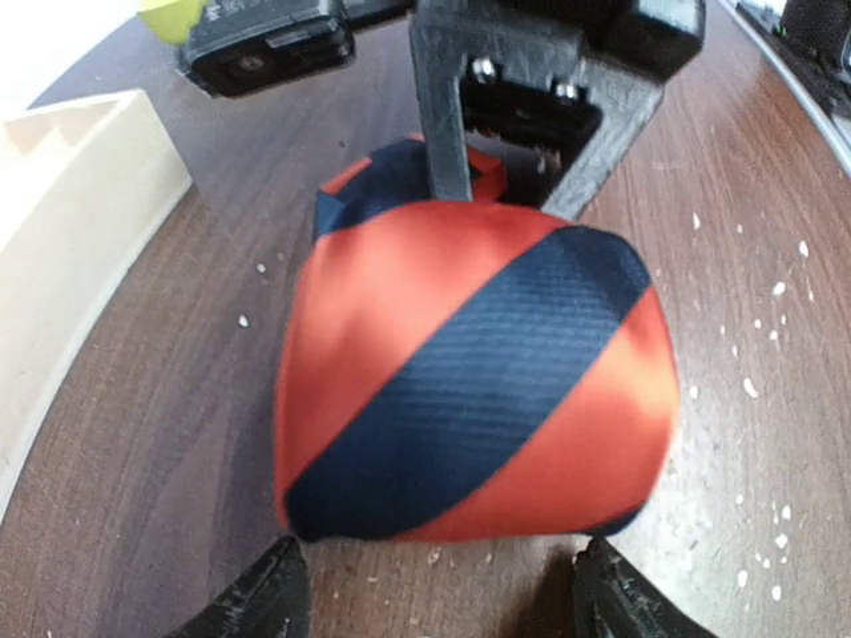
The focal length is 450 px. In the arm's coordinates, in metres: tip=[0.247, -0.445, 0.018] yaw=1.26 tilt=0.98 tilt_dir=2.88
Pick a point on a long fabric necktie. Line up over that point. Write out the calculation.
Long fabric necktie: at (480, 388)
Where the gripper would land: (443, 565)
Offset right in the image ≈ 0.009 m
Offset up in the image ≈ 0.024 m
Image right, in the arm's axes = (cos(yaw), sin(yaw)) = (cos(1.26), sin(1.26)) = (0.306, 0.952)
Image up, in the arm's axes = (-sin(yaw), cos(yaw)) = (-0.952, 0.306)
Move = offset right · image right + offset up · image up = 0.009 · (0.306, 0.952) + 0.024 · (-0.952, 0.306) = (-0.020, 0.016) m
New position = tip + move = (0.247, -0.445) + (-0.020, 0.016) = (0.227, -0.429) m
Distance to move = √((-0.020)² + 0.016²) = 0.026 m
Lined up before the move (within 0.02 m)? 0.026 ≥ 0.02, so no
